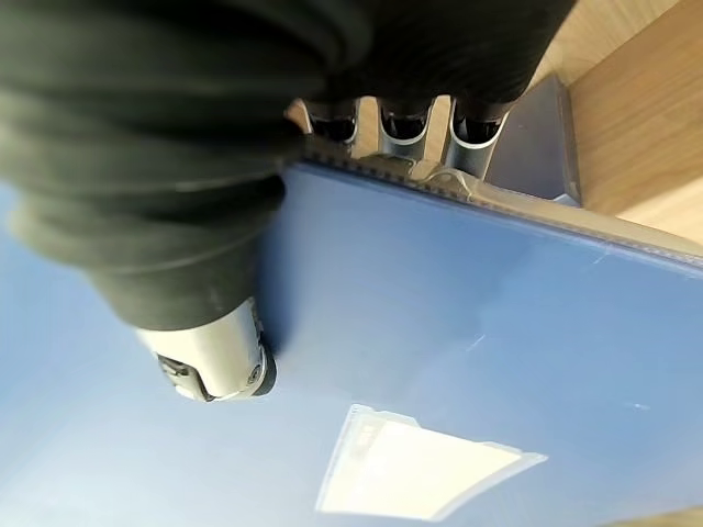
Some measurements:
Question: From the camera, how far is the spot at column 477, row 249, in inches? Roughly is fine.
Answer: ~3 in

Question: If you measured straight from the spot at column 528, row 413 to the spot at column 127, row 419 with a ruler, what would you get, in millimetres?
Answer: ~145 mm

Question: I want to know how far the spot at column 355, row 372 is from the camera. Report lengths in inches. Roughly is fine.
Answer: ~4 in

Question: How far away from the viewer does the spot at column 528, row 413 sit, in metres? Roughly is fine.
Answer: ~0.13 m

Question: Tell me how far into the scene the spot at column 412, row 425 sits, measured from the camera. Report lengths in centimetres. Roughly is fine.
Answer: ~13 cm

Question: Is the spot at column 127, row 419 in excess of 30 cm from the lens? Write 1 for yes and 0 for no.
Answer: 0

